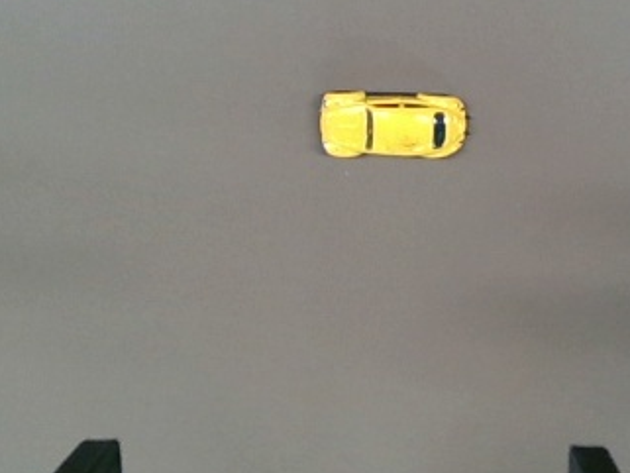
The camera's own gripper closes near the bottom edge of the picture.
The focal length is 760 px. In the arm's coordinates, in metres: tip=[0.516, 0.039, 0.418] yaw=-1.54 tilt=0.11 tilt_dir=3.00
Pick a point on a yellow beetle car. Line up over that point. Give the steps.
Yellow beetle car: at (381, 122)
Spot straight below the gripper: (391, 146)
Gap right in the image ≈ -0.006 m
Gap up in the image ≈ 0.017 m
Image right, in the arm's axes = (cos(yaw), sin(yaw)) = (cos(-1.54), sin(-1.54)) = (0.031, -1.000)
Image up, in the arm's axes = (-sin(yaw), cos(yaw)) = (1.000, 0.031)
Move = gap right × image right + gap up × image up = -0.006 × (0.031, -1.000) + 0.017 × (1.000, 0.031) = (0.017, 0.007) m
Goal = tip + move = (0.516, 0.039) + (0.017, 0.007) = (0.533, 0.046) m
Length of the move = √(0.017² + 0.007²) = 0.018 m
Already lined up (within 0.02 m)? 0.018 < 0.02, so yes
